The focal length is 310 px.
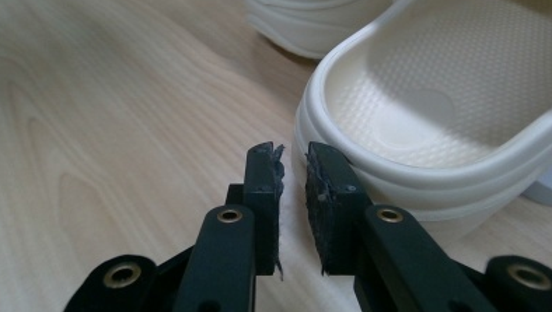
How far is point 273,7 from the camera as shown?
16.8cm

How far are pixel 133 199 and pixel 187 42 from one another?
0.130 m

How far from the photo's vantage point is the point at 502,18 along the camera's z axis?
0.151 meters

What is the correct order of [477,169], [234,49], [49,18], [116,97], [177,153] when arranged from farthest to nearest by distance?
[49,18], [234,49], [116,97], [177,153], [477,169]

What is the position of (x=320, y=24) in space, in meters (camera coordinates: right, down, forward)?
(0.024, -0.073, 0.169)

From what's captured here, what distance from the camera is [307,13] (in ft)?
0.538

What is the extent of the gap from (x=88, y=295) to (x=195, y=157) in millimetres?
123

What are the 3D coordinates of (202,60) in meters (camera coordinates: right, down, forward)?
(-0.053, -0.069, 0.217)

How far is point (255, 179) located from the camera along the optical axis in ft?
0.274

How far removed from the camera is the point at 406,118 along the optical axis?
140 mm

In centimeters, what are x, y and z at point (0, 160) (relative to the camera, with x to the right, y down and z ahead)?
(-16.8, 0.3, 17.9)

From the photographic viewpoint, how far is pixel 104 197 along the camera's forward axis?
16.2 cm

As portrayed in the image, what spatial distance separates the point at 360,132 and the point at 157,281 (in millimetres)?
105

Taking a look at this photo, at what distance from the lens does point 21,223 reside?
0.512ft

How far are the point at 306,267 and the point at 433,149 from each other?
7.5 centimetres

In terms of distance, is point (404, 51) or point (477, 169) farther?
point (404, 51)

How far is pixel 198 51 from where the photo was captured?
0.223 m

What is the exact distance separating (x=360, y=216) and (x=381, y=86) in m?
0.093

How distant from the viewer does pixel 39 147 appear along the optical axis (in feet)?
0.599

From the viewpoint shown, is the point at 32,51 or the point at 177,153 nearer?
the point at 177,153

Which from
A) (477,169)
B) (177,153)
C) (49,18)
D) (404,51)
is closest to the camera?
(477,169)

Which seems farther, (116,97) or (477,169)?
(116,97)

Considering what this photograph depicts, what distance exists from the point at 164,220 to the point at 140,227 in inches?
0.48
